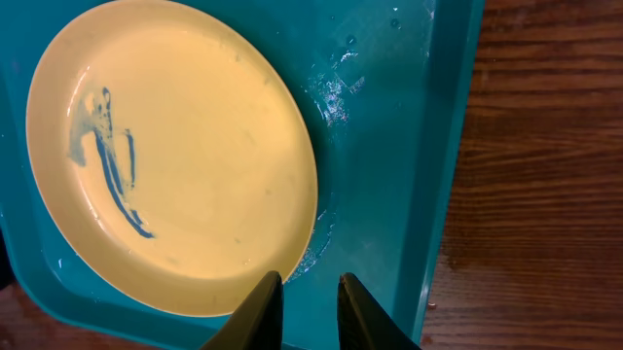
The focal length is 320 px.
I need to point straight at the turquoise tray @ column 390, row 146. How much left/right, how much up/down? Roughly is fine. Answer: right by 4cm / up by 2cm
